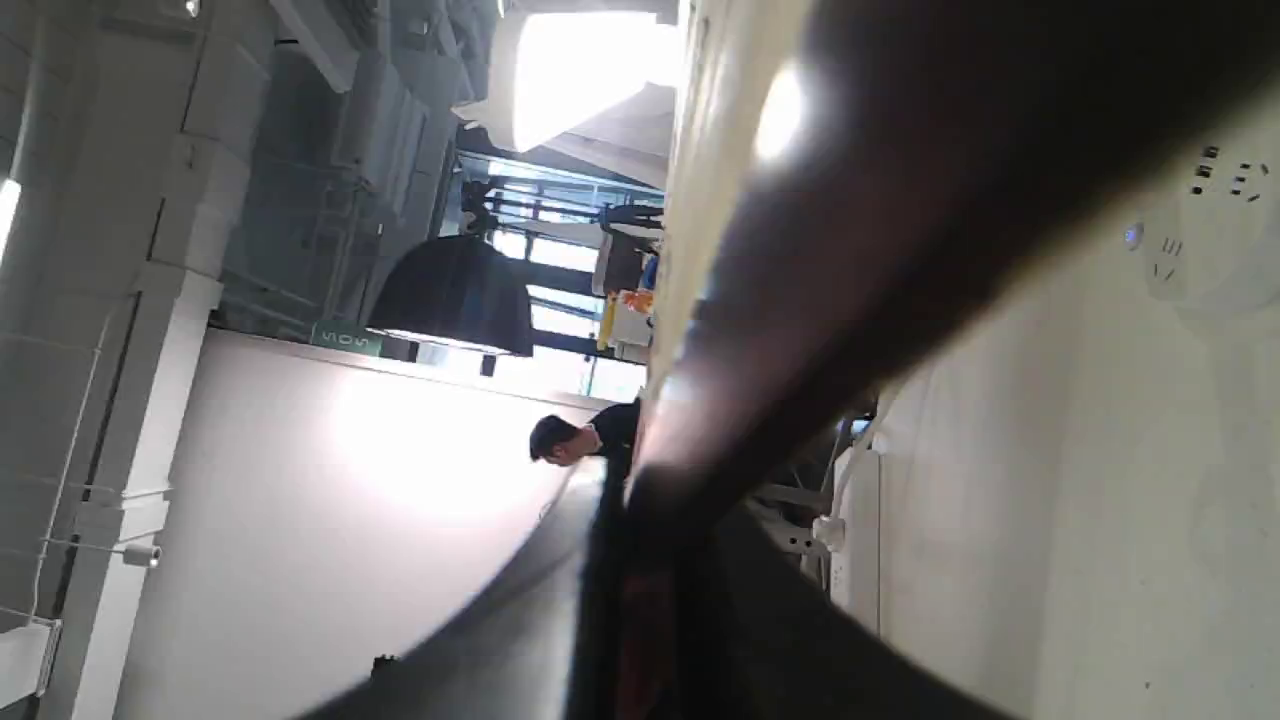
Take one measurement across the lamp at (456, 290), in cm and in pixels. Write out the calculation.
True span: about 50.7 cm
Edges: (448, 345), (466, 235)
Span in pixels = sqrt((466 - 448)^2 + (345 - 235)^2) = 111 px
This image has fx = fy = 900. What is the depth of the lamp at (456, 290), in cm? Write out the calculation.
Depth = focal length * true span / span in pixels = 900 * 50.7 / 111 = 411.1 cm
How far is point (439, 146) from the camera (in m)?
6.05
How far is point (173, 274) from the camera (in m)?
3.93
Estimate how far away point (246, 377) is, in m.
4.25
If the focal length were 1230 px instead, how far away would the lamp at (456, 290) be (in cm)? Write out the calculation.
Depth = focal length * true span / span in pixels = 1230 * 50.7 / 111 = 561.8 cm
